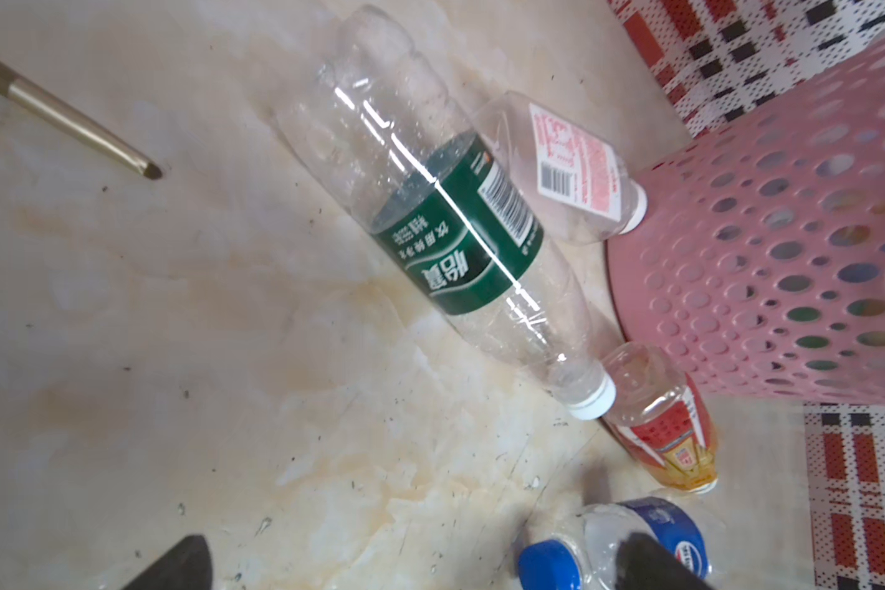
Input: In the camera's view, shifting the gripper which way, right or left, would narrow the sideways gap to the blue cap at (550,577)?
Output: right
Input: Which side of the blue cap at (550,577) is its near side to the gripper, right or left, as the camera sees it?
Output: left
